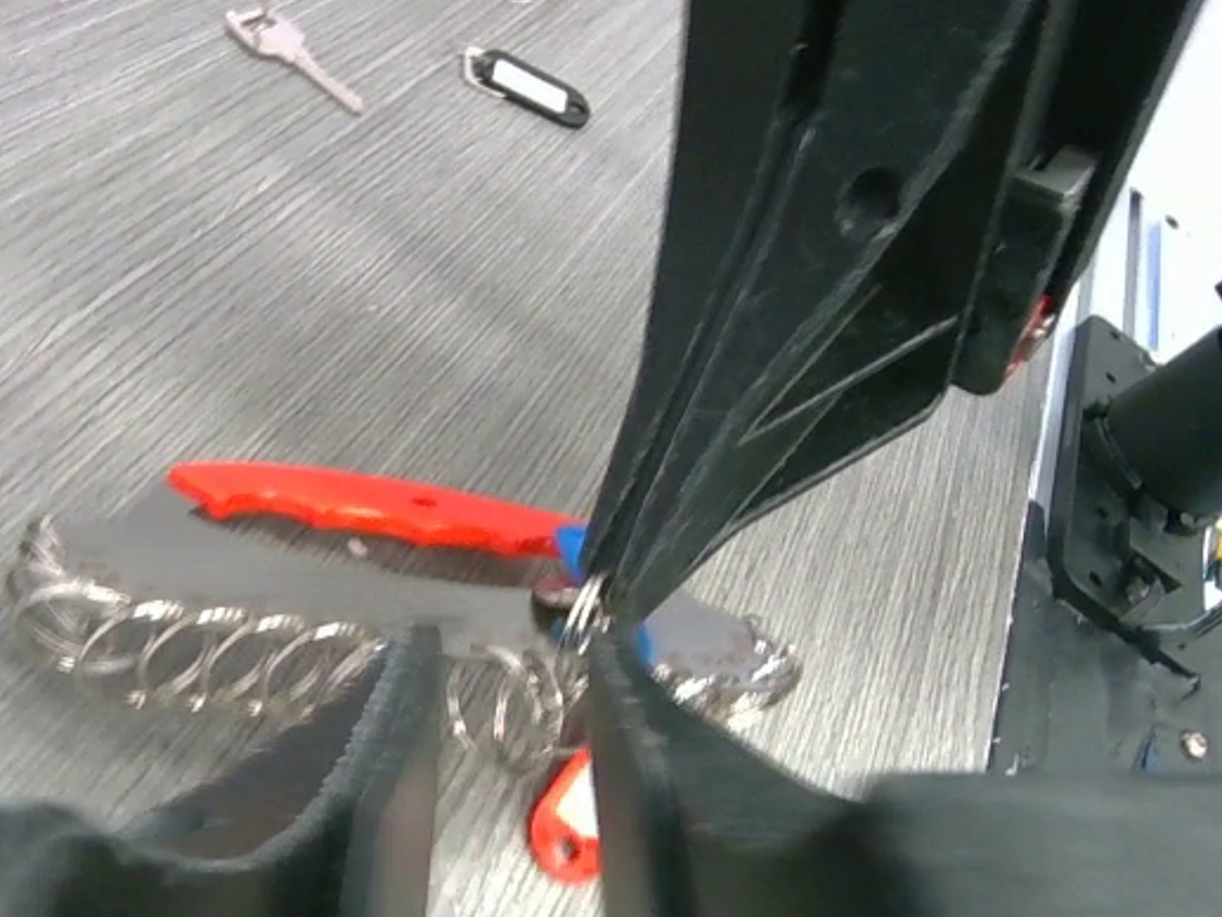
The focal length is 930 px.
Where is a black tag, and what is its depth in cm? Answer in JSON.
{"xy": [528, 81], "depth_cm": 35.7}
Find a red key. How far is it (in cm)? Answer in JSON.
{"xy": [568, 821], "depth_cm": 20.9}
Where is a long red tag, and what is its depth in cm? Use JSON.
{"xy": [367, 502], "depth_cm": 21.3}
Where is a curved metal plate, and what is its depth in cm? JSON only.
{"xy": [296, 575], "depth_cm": 17.9}
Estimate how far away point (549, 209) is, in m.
0.33
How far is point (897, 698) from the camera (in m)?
0.28
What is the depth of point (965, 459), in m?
0.36
